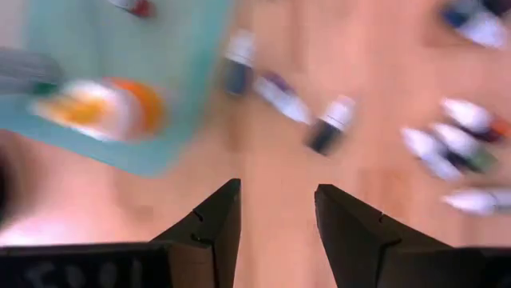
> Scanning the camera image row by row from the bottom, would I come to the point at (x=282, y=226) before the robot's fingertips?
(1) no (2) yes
2
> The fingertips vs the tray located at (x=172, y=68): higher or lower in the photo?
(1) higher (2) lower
2
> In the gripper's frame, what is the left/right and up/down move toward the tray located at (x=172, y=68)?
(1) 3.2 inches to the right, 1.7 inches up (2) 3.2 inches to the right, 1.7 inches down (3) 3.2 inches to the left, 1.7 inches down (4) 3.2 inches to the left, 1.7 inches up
4
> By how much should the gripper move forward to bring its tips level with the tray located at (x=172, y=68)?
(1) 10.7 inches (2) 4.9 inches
2
